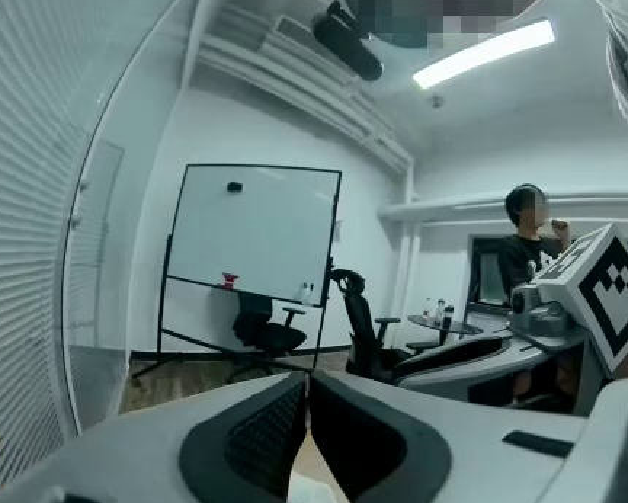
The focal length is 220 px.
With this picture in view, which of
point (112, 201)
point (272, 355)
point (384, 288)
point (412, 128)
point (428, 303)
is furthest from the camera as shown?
point (384, 288)

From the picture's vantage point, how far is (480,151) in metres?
2.349

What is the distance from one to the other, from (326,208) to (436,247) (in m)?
2.155

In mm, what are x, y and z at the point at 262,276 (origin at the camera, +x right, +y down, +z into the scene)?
(-332, 163, 1387)

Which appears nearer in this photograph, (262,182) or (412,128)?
(262,182)

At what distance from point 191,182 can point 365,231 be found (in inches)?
87.54

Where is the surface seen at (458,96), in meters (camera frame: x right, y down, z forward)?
(1.724, -1.853, 2.096)

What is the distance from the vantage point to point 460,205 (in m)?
2.181

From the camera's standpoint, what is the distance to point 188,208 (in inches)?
58.69

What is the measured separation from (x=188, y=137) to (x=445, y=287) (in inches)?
131.53

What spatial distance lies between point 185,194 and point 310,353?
2194 millimetres

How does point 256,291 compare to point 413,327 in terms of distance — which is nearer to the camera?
point 256,291

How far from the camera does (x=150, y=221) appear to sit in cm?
158.3

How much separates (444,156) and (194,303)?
11.701ft

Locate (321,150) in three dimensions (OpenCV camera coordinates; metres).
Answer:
(0.106, -1.235, 2.582)

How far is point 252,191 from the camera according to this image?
1.452 metres

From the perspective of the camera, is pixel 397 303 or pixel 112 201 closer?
pixel 112 201

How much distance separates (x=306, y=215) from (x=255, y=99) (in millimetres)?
1686

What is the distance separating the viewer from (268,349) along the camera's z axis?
156.8 centimetres

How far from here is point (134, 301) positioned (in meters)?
1.505

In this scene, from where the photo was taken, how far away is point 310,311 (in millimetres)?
2498

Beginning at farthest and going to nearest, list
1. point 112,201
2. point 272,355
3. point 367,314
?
point 272,355 → point 367,314 → point 112,201

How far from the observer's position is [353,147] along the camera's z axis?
2.879 m
